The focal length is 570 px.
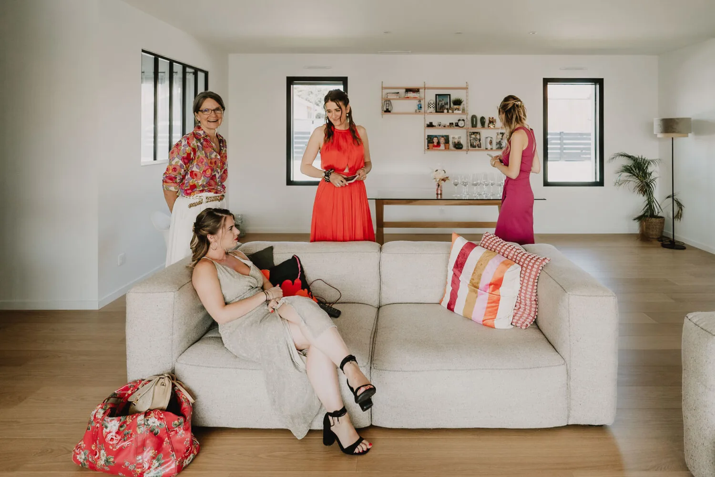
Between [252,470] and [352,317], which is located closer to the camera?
[252,470]

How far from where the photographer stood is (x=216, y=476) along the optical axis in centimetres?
214

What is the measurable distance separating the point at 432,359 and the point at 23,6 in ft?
13.7

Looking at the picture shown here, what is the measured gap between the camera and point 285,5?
533 centimetres

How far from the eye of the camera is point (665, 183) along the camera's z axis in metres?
8.16

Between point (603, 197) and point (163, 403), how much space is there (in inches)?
303

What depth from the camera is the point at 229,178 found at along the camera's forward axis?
27.6 ft

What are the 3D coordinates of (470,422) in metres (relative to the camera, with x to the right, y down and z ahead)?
(0.48, 0.78, 2.39)

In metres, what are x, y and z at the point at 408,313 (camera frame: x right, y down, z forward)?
(0.26, 0.38, 2.89)

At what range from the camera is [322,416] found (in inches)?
95.3

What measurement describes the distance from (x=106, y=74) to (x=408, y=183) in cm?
476

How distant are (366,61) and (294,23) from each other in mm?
2253

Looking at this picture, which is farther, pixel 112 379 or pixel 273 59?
pixel 273 59

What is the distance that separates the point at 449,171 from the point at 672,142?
2.98 metres

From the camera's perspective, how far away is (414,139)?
8367 mm

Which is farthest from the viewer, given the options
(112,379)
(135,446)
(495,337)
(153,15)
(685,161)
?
(685,161)

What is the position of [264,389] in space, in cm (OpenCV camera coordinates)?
(-39, 63, 237)

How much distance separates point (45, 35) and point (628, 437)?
4.75 meters

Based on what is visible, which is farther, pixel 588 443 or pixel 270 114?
pixel 270 114

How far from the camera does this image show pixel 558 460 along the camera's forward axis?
88.0 inches

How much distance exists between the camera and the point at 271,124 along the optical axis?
833 centimetres

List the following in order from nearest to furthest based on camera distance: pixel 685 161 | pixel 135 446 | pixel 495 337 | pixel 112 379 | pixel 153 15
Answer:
pixel 135 446, pixel 495 337, pixel 112 379, pixel 153 15, pixel 685 161

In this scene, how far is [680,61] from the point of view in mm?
7551
